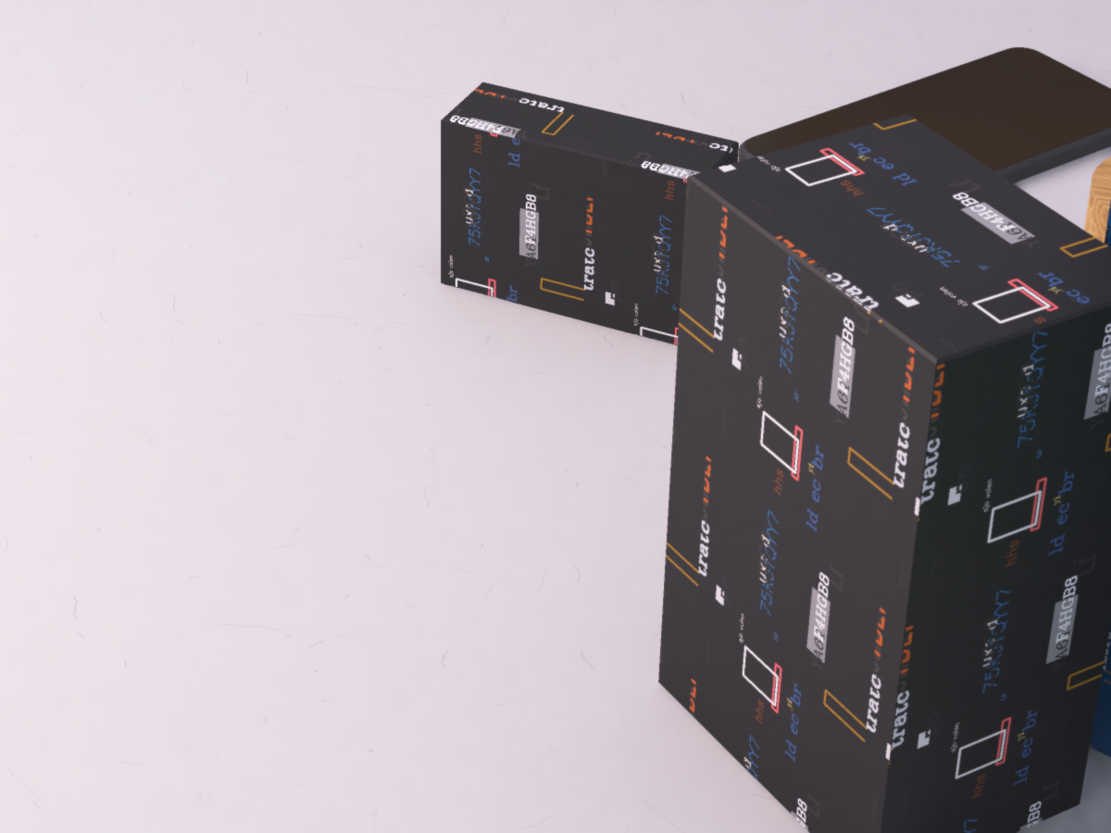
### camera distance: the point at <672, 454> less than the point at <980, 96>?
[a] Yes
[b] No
a

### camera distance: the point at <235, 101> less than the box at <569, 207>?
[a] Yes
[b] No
b

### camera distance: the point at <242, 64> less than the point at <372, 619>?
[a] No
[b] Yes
a

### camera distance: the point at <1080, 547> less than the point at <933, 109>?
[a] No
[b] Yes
b

